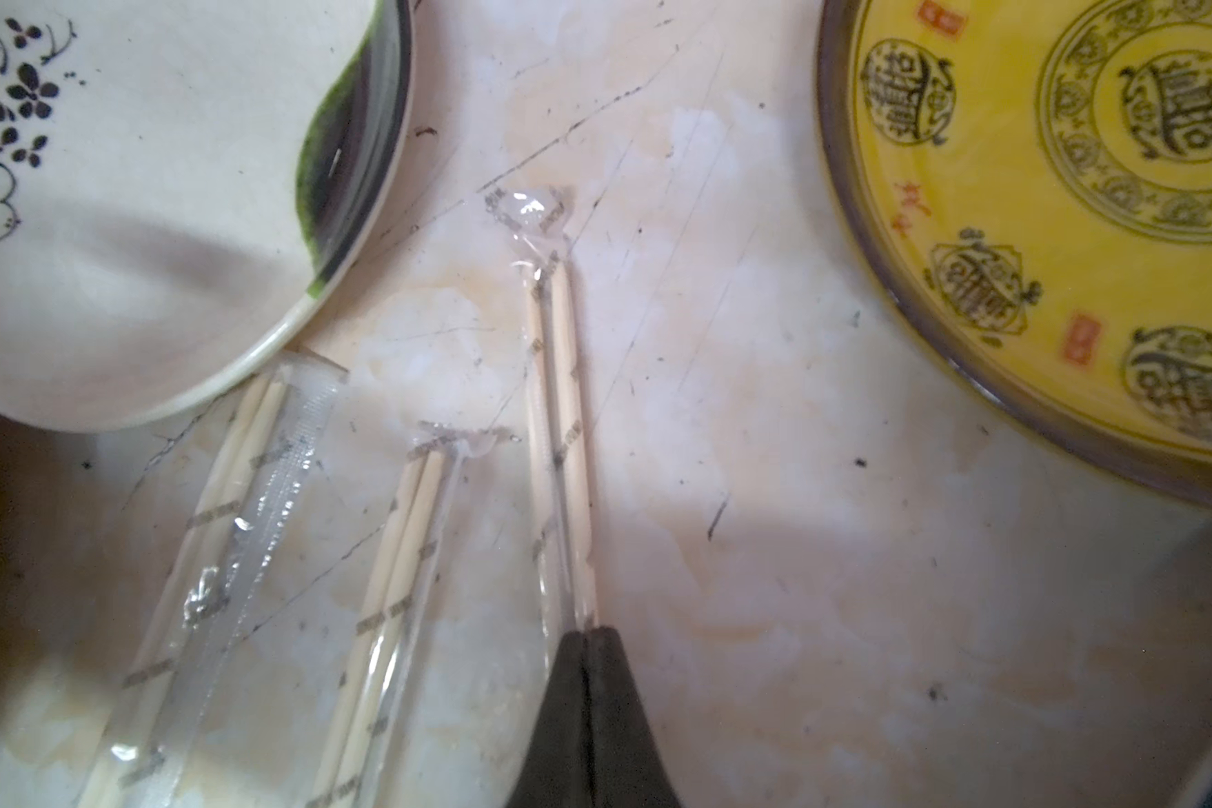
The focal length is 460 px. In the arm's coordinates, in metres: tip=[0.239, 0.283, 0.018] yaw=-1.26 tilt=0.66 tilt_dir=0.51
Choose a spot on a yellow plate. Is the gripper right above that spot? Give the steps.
Yellow plate: pixel (1033, 133)
Going straight down, the gripper lands at: (595, 655)
Gap right in the picture ≈ 0.100 m
Gap up in the picture ≈ 0.108 m
Picture right, in the arm's axes = (cos(yaw), sin(yaw)) = (cos(-1.26), sin(-1.26)) = (0.306, -0.952)
Picture up, in the arm's axes = (-sin(yaw), cos(yaw)) = (0.952, 0.306)
Move = gap right × picture right + gap up × picture up = 0.100 × (0.306, -0.952) + 0.108 × (0.952, 0.306) = (0.133, -0.062) m
Goal = tip + move = (0.239, 0.283) + (0.133, -0.062) = (0.372, 0.221) m
Distance to move = √(0.133² + (-0.062)²) = 0.147 m
Lined up (within 0.02 m)? 0.147 ≥ 0.02, so no
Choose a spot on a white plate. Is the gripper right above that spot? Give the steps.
White plate: pixel (160, 156)
Going straight down, the gripper lands at: (595, 655)
Gap right in the picture ≈ -0.126 m
Gap up in the picture ≈ 0.122 m
Picture right, in the arm's axes = (cos(yaw), sin(yaw)) = (cos(-1.26), sin(-1.26)) = (0.306, -0.952)
Picture up, in the arm's axes = (-sin(yaw), cos(yaw)) = (0.952, 0.306)
Move = gap right × picture right + gap up × picture up = -0.126 × (0.306, -0.952) + 0.122 × (0.952, 0.306) = (0.078, 0.157) m
Goal = tip + move = (0.239, 0.283) + (0.078, 0.157) = (0.317, 0.440) m
Distance to move = √(0.078² + 0.157²) = 0.175 m
Lined up (within 0.02 m)? 0.175 ≥ 0.02, so no
